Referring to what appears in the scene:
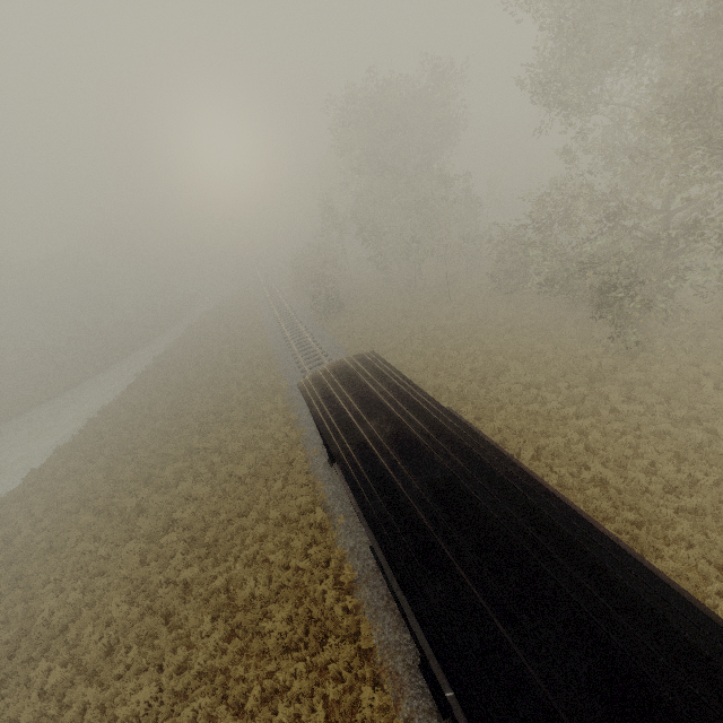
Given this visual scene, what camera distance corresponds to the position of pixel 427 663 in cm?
825

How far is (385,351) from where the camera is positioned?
26906mm

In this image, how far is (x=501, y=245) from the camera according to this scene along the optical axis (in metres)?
27.4

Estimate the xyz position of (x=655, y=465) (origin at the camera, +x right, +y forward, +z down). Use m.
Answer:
(10.48, 12.88, 3.72)

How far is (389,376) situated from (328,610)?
25.8 feet

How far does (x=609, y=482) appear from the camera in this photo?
42.0 ft

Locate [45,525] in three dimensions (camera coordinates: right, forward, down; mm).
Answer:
(-17687, 20250, 9207)

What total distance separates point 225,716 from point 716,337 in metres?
24.8

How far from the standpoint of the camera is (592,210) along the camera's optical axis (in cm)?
1920

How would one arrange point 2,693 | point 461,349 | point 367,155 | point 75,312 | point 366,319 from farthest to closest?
point 75,312, point 366,319, point 367,155, point 461,349, point 2,693

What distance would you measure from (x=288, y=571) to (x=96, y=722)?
6.46m

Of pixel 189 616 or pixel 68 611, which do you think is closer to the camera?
pixel 189 616

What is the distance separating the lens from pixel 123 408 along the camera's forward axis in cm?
3203

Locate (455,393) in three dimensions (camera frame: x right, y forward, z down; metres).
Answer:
(5.20, 19.94, 1.78)

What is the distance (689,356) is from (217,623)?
893 inches

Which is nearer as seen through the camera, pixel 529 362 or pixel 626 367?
pixel 626 367

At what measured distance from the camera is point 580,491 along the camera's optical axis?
13.0 metres

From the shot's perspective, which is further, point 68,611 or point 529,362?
point 529,362

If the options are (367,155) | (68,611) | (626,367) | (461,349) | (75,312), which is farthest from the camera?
(75,312)

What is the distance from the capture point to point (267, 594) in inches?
497

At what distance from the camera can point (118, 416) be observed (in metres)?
30.9

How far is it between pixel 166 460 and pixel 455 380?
60.6 ft
